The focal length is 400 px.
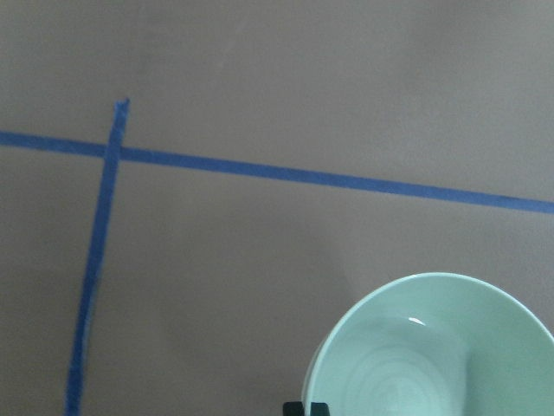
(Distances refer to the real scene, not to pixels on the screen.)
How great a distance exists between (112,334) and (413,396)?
0.184m

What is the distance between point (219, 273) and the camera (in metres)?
0.272

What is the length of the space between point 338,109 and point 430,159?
83 mm

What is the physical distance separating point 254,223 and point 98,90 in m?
0.149

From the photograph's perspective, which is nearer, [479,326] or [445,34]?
[479,326]

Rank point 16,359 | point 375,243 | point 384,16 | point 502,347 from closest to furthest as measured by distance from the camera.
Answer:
1. point 502,347
2. point 16,359
3. point 375,243
4. point 384,16

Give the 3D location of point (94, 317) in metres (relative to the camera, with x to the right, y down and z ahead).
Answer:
(-0.115, 0.067, 0.253)

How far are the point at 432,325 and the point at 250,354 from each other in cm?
11.4

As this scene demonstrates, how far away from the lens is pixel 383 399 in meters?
0.228

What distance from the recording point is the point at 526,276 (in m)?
0.305

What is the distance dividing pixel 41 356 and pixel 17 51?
214 mm

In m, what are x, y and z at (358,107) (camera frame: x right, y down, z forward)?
(0.065, -0.082, 0.321)

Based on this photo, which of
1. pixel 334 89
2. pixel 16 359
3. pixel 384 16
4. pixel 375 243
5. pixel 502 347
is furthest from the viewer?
pixel 384 16

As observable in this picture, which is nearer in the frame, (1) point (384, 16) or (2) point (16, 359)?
(2) point (16, 359)

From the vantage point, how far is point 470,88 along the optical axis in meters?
0.342

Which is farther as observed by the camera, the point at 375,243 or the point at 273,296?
the point at 375,243

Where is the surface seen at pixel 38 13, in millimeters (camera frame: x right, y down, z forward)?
(-179, -147, 299)

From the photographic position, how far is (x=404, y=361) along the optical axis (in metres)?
0.230

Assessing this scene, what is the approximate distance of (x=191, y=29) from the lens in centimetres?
31.5

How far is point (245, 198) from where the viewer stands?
0.288 meters

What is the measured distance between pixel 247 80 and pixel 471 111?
18.8 cm

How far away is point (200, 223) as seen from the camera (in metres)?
0.279

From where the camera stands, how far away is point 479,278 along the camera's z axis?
30.0 centimetres
